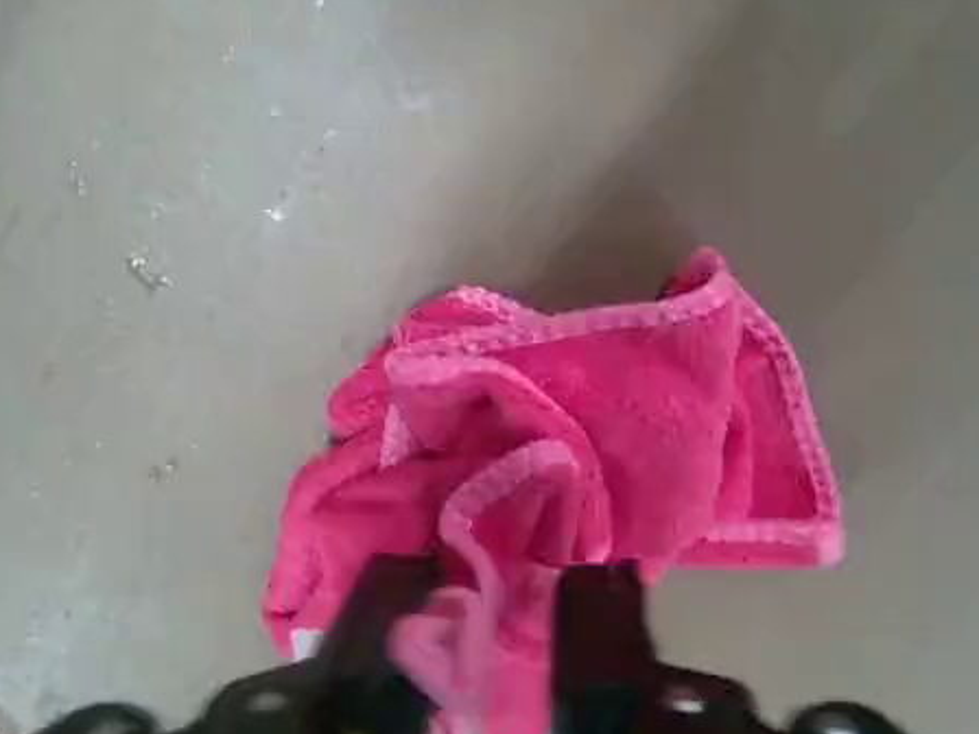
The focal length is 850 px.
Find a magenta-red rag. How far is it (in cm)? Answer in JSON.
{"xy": [519, 444], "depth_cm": 16.5}
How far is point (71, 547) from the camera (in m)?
0.220
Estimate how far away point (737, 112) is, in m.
0.176
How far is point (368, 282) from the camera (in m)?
0.191
